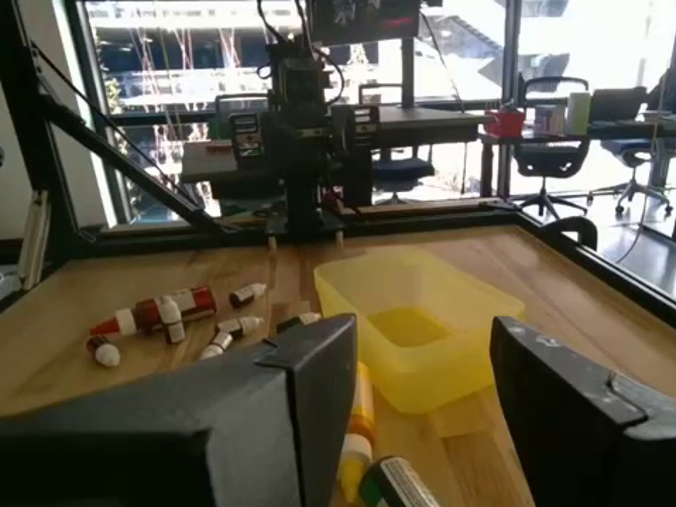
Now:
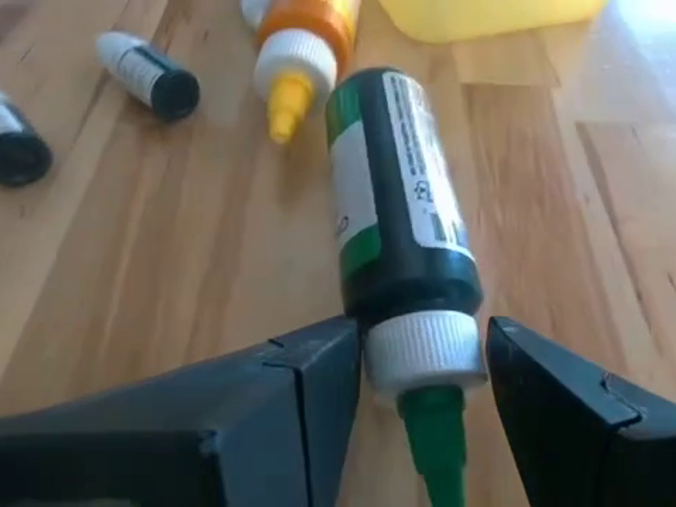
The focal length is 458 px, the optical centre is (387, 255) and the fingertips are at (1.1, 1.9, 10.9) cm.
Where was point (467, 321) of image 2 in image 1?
out of view
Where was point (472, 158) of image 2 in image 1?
[456, 484]
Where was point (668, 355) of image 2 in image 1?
out of view
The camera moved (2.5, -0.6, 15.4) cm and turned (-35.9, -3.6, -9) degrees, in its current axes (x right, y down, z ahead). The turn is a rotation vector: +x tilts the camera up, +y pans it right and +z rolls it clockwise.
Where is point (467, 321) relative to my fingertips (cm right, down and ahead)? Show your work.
In image 1: out of view, so can't triangulate
Depth by eye ≈ 10.0 cm
Right of the camera = (x - centre x) × depth / focal length = (467 - 387) × 10.0 / 458 = 1.7 cm
Down from the camera = (y - centre y) × depth / focal length = (321 - 255) × 10.0 / 458 = 1.4 cm
From the fingertips = (right, down, depth) - fingertips = (1.7, 1.4, 10.0) - (1.1, 1.9, 10.9) = (0.6, -0.5, -0.9) cm
Between the fingers? yes
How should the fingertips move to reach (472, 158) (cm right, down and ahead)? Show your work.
In image 1: (456, 484)
Lens distortion: small, but the shift is too small to rely on once the turn is undone
Depth by eye ≈ 17.7 cm
Right of the camera = (x - centre x) × depth / focal length = (472 - 387) × 17.7 / 458 = 3.3 cm
Down from the camera = (y - centre y) × depth / focal length = (158 - 255) × 17.7 / 458 = -3.7 cm
From the fingertips = (right, down, depth) - fingertips = (3.3, -3.7, 17.7) - (1.1, 1.9, 10.9) = (2.2, -5.6, 6.8) cm
Between the fingers? no
